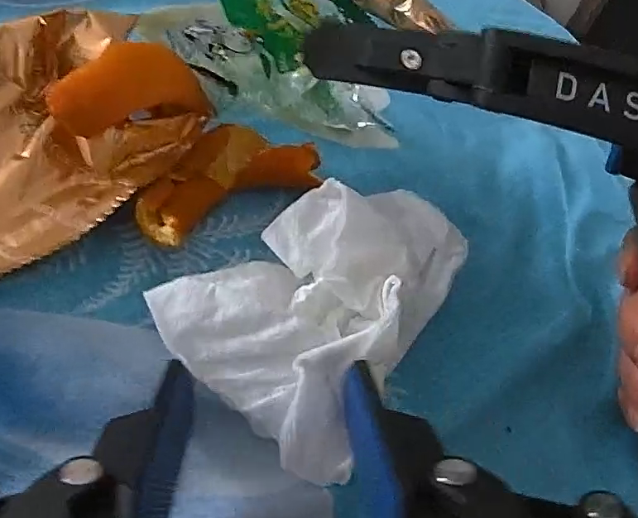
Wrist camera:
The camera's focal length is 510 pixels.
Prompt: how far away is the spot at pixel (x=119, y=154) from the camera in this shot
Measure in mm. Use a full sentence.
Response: The distance from the camera to the spot at pixel (x=119, y=154) is 143 mm.

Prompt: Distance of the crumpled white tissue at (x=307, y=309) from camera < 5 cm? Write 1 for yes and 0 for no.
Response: 0

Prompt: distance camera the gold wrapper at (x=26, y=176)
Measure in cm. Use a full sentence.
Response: The depth of the gold wrapper at (x=26, y=176) is 13.1 cm.

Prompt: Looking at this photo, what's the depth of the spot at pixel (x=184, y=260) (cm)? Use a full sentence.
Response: The distance between the lens and the spot at pixel (x=184, y=260) is 14.2 cm.

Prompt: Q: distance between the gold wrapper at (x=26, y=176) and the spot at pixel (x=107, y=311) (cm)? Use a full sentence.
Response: A string stretched from the gold wrapper at (x=26, y=176) to the spot at pixel (x=107, y=311) would measure 5.0 cm.

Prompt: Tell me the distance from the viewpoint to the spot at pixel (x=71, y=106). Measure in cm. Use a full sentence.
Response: The spot at pixel (x=71, y=106) appears at a camera distance of 13.2 cm.

